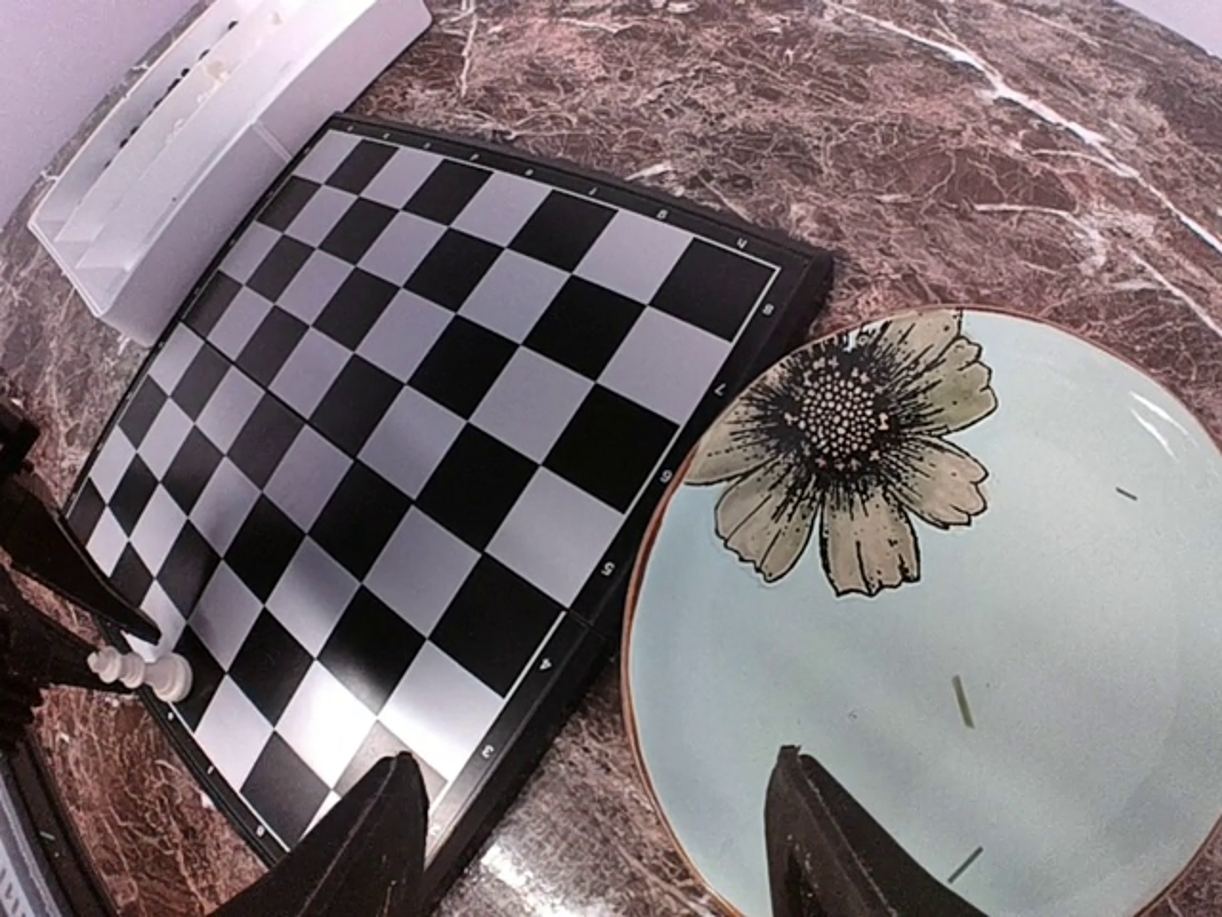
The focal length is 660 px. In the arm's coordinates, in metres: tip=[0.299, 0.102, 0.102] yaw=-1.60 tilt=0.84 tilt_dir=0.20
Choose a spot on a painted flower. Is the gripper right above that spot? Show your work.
Painted flower: pixel (833, 444)
Where the gripper would land: (664, 753)
Offset right in the picture ≈ 0.052 m
Offset up in the picture ≈ 0.086 m
Picture right, in the arm's axes = (cos(yaw), sin(yaw)) = (cos(-1.60), sin(-1.60)) = (-0.029, -1.000)
Picture up, in the arm's axes = (-sin(yaw), cos(yaw)) = (1.000, -0.029)
Move = offset right × picture right + offset up × picture up = 0.052 × (-0.029, -1.000) + 0.086 × (1.000, -0.029) = (0.084, -0.054) m
Target = tip + move = (0.299, 0.102) + (0.084, -0.054) = (0.383, 0.048) m
Length of the move = √(0.084² + (-0.054)²) = 0.100 m
Lined up (within 0.02 m)? 0.100 ≥ 0.02, so no
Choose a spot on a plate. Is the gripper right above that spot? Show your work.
Plate: pixel (927, 568)
Where the gripper would land: (664, 753)
Offset right in the picture ≈ 0.076 m
Offset up in the picture ≈ 0.046 m
Picture right, in the arm's axes = (cos(yaw), sin(yaw)) = (cos(-1.60), sin(-1.60)) = (-0.029, -1.000)
Picture up, in the arm's axes = (-sin(yaw), cos(yaw)) = (1.000, -0.029)
Move = offset right × picture right + offset up × picture up = 0.076 × (-0.029, -1.000) + 0.046 × (1.000, -0.029) = (0.044, -0.077) m
Target = tip + move = (0.299, 0.102) + (0.044, -0.077) = (0.343, 0.025) m
Length of the move = √(0.044² + (-0.077)²) = 0.089 m
Lined up (within 0.02 m)? 0.089 ≥ 0.02, so no
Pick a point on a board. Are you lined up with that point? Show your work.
Board: pixel (375, 478)
Where the gripper would land: (664, 753)
Offset right in the picture ≈ -0.098 m
Offset up in the picture ≈ 0.087 m
Picture right, in the arm's axes = (cos(yaw), sin(yaw)) = (cos(-1.60), sin(-1.60)) = (-0.029, -1.000)
Picture up, in the arm's axes = (-sin(yaw), cos(yaw)) = (1.000, -0.029)
Move = offset right × picture right + offset up × picture up = -0.098 × (-0.029, -1.000) + 0.087 × (1.000, -0.029) = (0.090, 0.095) m
Target = tip + move = (0.299, 0.102) + (0.090, 0.095) = (0.389, 0.197) m
Length of the move = √(0.090² + 0.095²) = 0.131 m
Lined up (within 0.02 m)? 0.131 ≥ 0.02, so no
